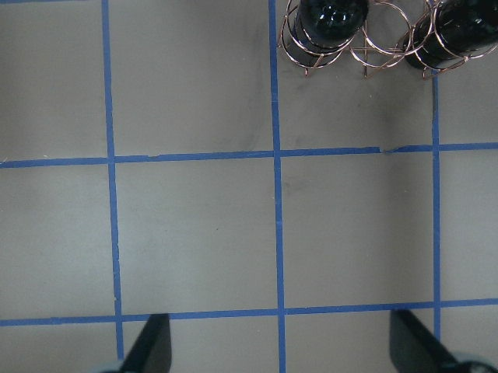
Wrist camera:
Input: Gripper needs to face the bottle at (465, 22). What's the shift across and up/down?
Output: Right by 21.4cm, up by 21.0cm
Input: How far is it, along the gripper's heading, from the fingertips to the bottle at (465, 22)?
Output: 23.5cm
